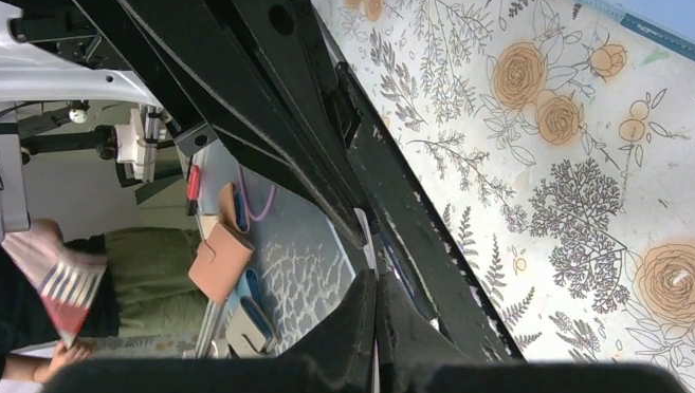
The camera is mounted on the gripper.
Query: So how much further back is the spot at x=487, y=202 than the spot at x=597, y=3, then?
Result: 7.2 cm
Query: Check: the spot at x=234, y=128 nearer than 10 cm to camera? Return a boolean.
Result: false
Query: Which sits closer to the camera, the spot at x=524, y=245 or the spot at x=619, y=254, in this frame?
Result: the spot at x=619, y=254
Query: Given the spot at x=287, y=241 and the spot at x=575, y=358, return the one farther from the camera.
Result: the spot at x=287, y=241
Query: how far is it the spot at x=487, y=202 to the spot at x=524, y=245
Result: 4.0 cm
